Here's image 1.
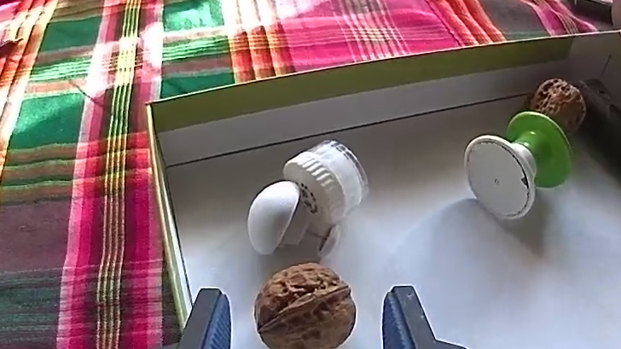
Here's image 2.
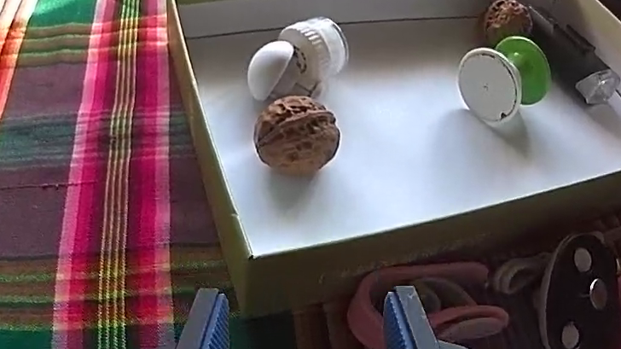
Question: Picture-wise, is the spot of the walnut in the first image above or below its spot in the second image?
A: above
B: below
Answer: B: below

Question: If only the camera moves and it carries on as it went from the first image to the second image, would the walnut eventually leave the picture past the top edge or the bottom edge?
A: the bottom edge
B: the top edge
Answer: B: the top edge

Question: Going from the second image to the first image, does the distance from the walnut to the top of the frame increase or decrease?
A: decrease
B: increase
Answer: B: increase

